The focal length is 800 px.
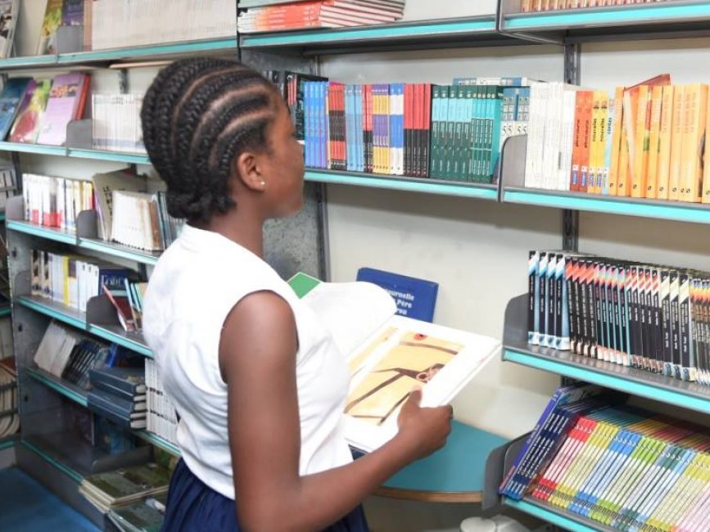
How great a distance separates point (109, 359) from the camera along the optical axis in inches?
137

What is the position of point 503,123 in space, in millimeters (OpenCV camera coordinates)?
(352, -340, 1903)

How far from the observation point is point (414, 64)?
7.93 feet

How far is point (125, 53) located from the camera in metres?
2.83

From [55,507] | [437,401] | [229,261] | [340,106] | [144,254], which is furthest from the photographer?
[55,507]

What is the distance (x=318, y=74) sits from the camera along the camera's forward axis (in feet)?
8.79

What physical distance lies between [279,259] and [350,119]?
63cm

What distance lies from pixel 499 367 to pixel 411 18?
42.4 inches

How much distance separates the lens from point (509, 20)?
176 centimetres

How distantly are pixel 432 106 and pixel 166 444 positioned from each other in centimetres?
181

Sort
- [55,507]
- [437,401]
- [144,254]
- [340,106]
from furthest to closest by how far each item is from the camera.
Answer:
[55,507] → [144,254] → [340,106] → [437,401]

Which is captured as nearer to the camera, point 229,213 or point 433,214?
point 229,213

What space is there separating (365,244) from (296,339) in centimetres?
164

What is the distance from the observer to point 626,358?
5.86ft

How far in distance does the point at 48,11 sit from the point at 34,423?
1.99 m

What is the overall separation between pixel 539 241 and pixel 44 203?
2422 mm

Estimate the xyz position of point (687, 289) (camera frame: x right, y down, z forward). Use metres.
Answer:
(0.70, 0.05, 1.68)

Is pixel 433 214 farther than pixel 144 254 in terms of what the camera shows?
No

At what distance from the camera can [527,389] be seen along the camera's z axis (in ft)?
7.61

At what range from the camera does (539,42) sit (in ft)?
6.77

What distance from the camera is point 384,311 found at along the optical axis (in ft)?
5.01

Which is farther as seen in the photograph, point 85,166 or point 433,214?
point 85,166

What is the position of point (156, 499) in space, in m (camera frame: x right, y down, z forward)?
(-0.81, 0.95, 3.27)
